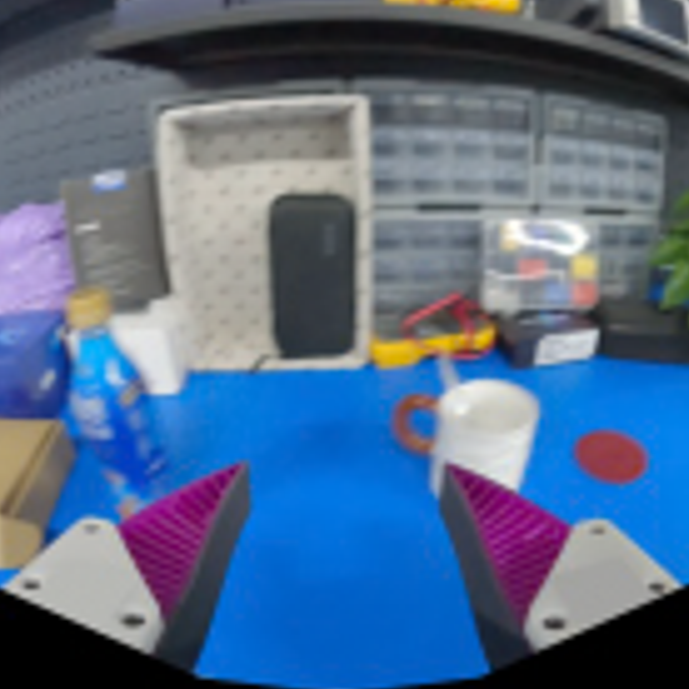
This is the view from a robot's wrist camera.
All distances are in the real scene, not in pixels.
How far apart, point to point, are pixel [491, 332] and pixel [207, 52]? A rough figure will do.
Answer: roughly 0.59 m
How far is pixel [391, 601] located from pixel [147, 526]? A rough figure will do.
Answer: roughly 0.25 m
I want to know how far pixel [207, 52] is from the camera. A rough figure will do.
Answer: roughly 0.51 m
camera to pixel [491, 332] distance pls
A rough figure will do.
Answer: roughly 0.60 m
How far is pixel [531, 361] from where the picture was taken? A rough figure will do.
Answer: roughly 0.57 m
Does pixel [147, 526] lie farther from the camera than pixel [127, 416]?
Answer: no
